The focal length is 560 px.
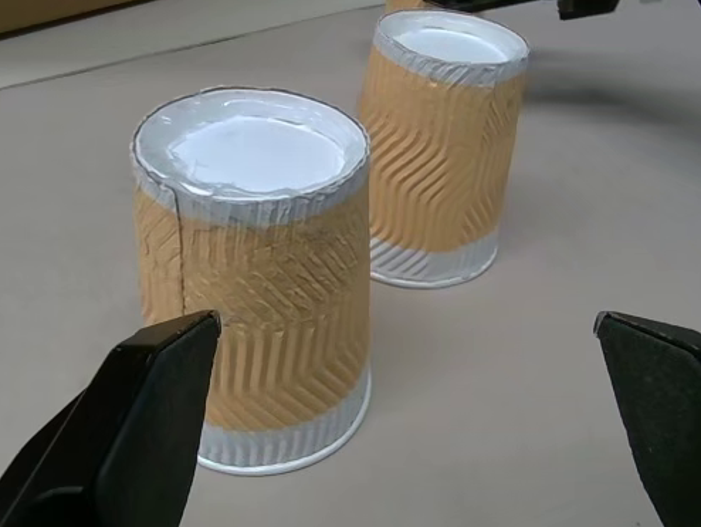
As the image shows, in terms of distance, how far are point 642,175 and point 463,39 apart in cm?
16.0

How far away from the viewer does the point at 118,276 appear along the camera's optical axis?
21.4cm

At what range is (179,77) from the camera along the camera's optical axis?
34.4cm

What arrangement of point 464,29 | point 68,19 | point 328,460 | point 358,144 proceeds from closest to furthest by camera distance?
point 358,144 < point 328,460 < point 464,29 < point 68,19

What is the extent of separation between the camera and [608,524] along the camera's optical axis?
0.154 metres

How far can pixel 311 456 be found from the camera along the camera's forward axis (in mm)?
164

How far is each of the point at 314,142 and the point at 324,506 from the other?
98mm

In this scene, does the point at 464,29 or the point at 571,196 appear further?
the point at 571,196

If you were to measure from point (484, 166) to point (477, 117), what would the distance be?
20mm

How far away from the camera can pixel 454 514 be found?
155 mm

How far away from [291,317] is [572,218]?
7.21 inches

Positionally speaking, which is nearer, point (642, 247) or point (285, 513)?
point (285, 513)

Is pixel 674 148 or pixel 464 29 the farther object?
pixel 674 148

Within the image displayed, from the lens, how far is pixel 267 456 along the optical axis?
159mm

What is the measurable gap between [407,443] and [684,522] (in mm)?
102

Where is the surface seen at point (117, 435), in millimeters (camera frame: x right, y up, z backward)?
(-26, -19, -63)

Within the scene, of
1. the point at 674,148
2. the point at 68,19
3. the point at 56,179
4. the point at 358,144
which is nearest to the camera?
the point at 358,144

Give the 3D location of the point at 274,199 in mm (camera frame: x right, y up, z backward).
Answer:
(-16, 13, -121)

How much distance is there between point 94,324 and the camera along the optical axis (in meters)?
0.195

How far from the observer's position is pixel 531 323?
0.215 meters

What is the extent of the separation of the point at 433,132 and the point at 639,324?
119 millimetres

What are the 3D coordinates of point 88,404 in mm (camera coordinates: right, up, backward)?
(-32, -17, -67)

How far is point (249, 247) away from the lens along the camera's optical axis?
4.88 inches
